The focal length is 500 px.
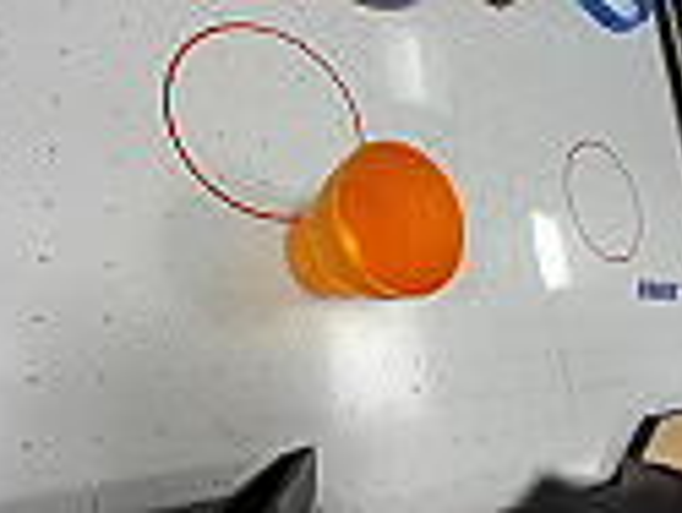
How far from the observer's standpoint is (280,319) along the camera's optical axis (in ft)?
0.93

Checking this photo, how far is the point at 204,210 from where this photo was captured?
277 mm

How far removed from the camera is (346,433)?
288 millimetres

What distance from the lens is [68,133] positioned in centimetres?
25.4

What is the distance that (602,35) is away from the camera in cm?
54.4

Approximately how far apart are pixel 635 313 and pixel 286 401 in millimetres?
365

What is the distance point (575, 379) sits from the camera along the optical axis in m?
0.39

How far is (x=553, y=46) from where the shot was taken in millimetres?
488

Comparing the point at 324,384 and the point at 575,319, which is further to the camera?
the point at 575,319

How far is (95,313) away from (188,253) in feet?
0.17

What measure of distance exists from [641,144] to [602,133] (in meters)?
0.07

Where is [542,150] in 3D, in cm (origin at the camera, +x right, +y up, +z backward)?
(18.6, 9.8, -44.1)

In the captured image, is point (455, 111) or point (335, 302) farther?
point (455, 111)

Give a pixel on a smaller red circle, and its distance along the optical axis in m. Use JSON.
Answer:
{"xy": [602, 199], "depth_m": 0.473}

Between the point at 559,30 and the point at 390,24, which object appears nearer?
the point at 390,24

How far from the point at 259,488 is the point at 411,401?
222mm

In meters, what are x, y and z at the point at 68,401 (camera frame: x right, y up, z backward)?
(-0.119, -0.064, -0.230)

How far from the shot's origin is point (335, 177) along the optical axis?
22.7 centimetres

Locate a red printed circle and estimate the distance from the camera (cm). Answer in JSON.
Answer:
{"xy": [259, 117], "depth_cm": 30.6}
